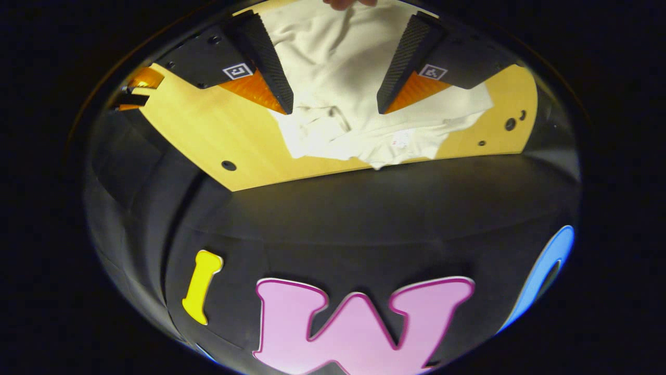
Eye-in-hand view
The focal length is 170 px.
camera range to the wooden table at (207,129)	12.3 in
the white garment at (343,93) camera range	10.0 in
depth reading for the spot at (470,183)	10.4 in
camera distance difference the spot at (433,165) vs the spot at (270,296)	5.7 in
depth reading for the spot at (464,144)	12.7 in
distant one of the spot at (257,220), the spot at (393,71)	the spot at (257,220)
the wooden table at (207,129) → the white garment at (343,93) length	13.4 in
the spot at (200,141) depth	13.5 in
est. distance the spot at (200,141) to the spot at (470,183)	26.8 in
